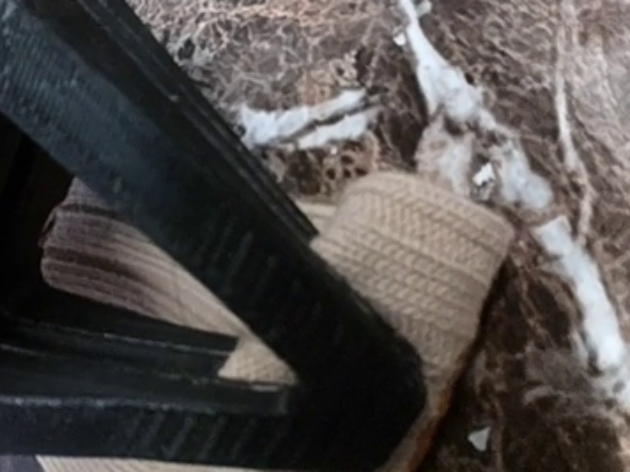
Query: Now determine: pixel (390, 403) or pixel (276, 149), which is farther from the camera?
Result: pixel (276, 149)
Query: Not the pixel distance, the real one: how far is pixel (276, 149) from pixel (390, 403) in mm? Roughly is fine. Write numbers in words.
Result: sixty-four millimetres
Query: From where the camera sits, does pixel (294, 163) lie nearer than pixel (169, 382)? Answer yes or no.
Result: no
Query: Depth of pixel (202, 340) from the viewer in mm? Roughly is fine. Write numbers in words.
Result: eighty-six millimetres
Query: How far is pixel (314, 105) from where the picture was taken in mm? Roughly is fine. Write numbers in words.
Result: one hundred seventeen millimetres
